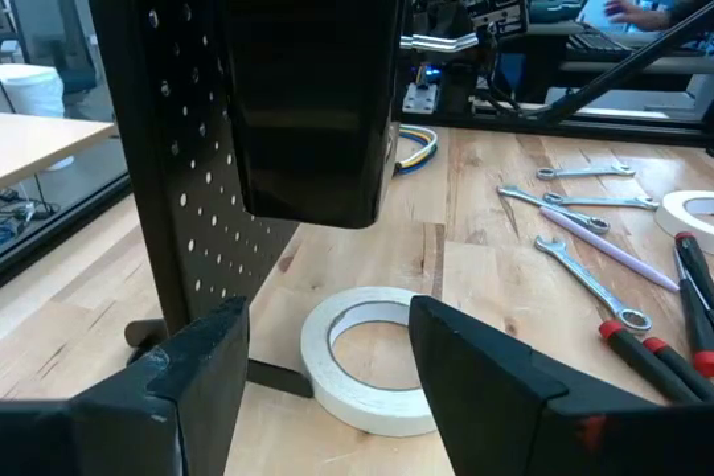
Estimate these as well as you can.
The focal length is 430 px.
Aligning the claw with the silver ratchet located at x=630, y=316 in the tool frame takes 0.238 m right and 0.105 m down.
The side of the gripper that the tape roll located at x=389, y=411 is on is the right.
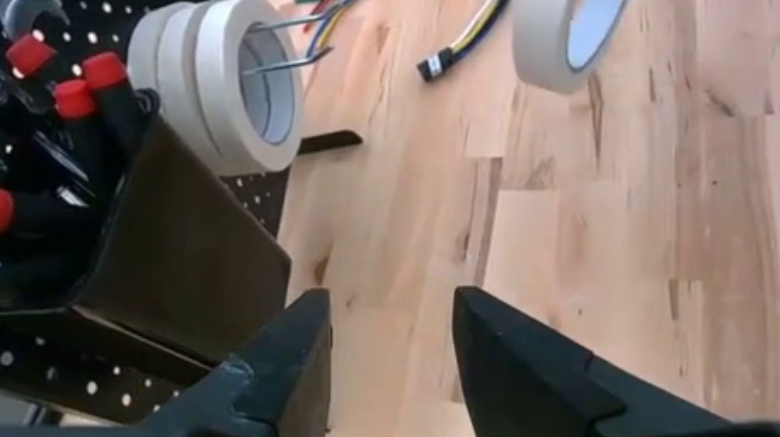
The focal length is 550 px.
Aligning the claw with the silver wrench located at x=19, y=4 in the tool frame takes 0.147 m left and 0.064 m up.
The side of the gripper that the white tape roll located at x=561, y=46 is on is the right.
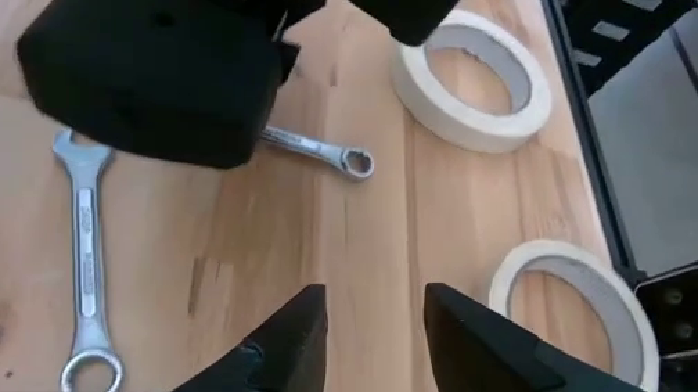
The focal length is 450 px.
Aligning the claw with the small silver wrench located at x=85, y=159 in the tool frame takes 0.125 m left and 0.015 m up.
The side of the gripper that the tape roll located at x=490, y=133 is on is the right.
